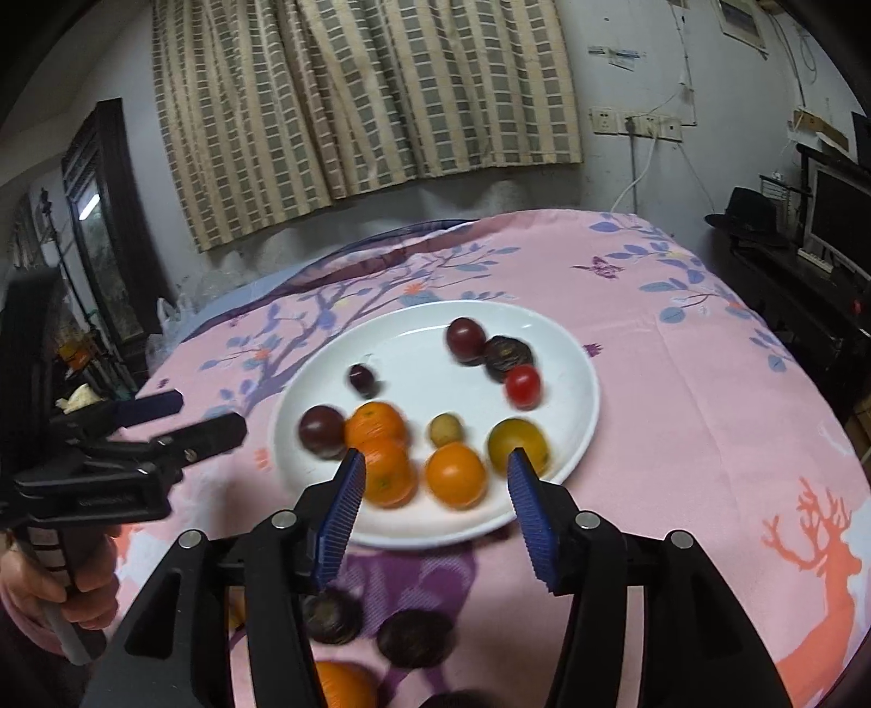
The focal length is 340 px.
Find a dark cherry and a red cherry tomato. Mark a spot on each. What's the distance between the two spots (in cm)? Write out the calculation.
Dark cherry: at (363, 380), depth ≈ 28.7 cm
Red cherry tomato: at (524, 385), depth ≈ 23.5 cm
Difference across the image ≈ 12.6 cm
Depth difference = 28.7 - 23.5 = 5.2 cm
Total distance = √(difference across the image² + depth difference²) = √(12.6² + 5.2²) = 13.6 cm
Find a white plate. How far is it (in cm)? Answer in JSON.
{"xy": [414, 348], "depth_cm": 33.6}
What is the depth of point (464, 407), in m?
0.266
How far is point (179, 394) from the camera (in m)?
0.194
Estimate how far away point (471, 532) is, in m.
0.152
